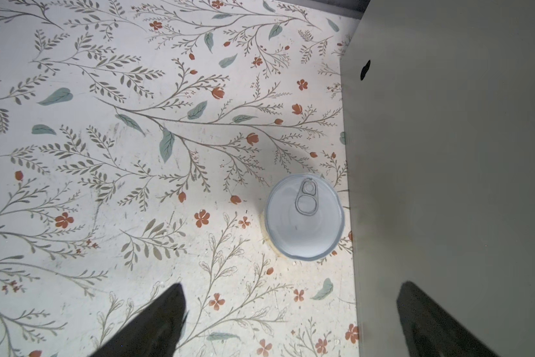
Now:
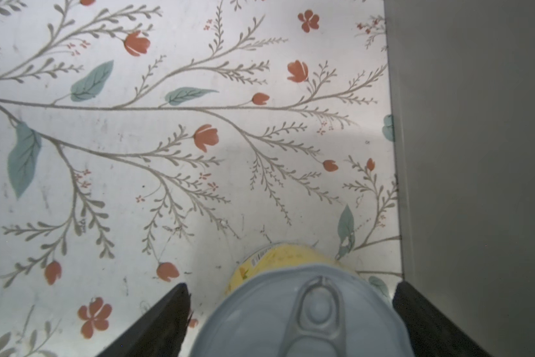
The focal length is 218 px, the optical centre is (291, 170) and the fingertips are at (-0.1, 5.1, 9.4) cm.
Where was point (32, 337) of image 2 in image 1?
[174, 225]
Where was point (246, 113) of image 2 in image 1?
[271, 128]
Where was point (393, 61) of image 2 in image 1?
[345, 105]
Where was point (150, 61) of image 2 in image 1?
[224, 101]
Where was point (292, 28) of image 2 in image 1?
[294, 87]
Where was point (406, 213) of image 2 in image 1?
[351, 179]
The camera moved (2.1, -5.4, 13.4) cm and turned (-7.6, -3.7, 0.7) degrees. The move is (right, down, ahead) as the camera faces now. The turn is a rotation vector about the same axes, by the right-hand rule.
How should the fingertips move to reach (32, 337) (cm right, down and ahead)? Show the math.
In image 1: (174, 225)
Lens distortion: small
With the camera's turn undone = (174, 225) rotated by (7.6, 3.7, -0.7) degrees = (195, 195)
Parallax in x = 195 - 32 = 163 px
Pixels from centre = 195 - 291 = -96 px
Depth = (focal length × move right - pixels from centre × move ahead) / parallax = (218 × 2.1 - (-96) × 13.4) / 163 = (457.8 - (-1286.4)) / 163 = 1744.2 / 163 = 10.7 cm
Right of the camera ≈ -12.8 cm
Down from the camera ≈ 7.7 cm
From the fingertips = (right, down, depth) - fingertips = (-12.8, 7.7, 10.7) - (-0.1, 5.1, 9.4) = (-12.7, 2.6, 1.3) cm
Between the fingers? no
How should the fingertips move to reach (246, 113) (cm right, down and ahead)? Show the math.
In image 1: (271, 128)
Lens distortion: small
With the camera's turn undone = (271, 128) rotated by (7.6, 3.7, -0.7) degrees = (284, 97)
Parallax in x = 284 - 246 = 38 px
Pixels from centre = 284 - 291 = -7 px
Depth = (focal length × move right - pixels from centre × move ahead) / parallax = (218 × 2.1 - (-7) × 13.4) / 38 = (457.8 - (-93.8)) / 38 = 551.6 / 38 = 14.5 cm
Right of the camera ≈ -3.0 cm
Down from the camera ≈ -3.6 cm
From the fingertips = (right, down, depth) - fingertips = (-3.0, -3.6, 14.5) - (-0.1, 5.1, 9.4) = (-2.9, -8.7, 5.1) cm
Between the fingers? no
